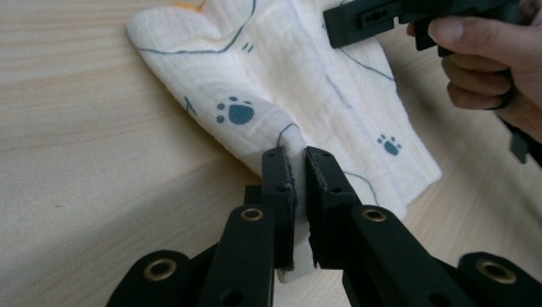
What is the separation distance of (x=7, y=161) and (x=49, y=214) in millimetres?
23

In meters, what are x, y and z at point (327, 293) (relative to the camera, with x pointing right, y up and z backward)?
(0.026, -0.063, -0.125)

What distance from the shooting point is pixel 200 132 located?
130mm

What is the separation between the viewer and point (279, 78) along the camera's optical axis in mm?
145

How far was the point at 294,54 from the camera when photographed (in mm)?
149

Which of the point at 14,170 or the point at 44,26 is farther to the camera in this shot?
the point at 44,26

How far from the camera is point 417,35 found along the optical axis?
0.651 feet

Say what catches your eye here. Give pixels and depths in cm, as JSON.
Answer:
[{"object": "cloth", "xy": [307, 95], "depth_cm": 14.8}]

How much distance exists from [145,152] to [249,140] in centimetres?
4.6

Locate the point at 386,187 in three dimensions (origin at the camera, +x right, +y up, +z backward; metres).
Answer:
(0.065, -0.019, -0.155)

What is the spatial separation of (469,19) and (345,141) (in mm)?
105

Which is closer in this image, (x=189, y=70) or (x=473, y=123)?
(x=189, y=70)

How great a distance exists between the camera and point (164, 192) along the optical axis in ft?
0.364

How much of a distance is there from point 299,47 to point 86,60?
0.102m

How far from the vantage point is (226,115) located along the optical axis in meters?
0.103

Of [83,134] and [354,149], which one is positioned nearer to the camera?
[83,134]

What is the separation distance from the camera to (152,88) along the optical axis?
0.125 m

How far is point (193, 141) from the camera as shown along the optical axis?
0.416 ft
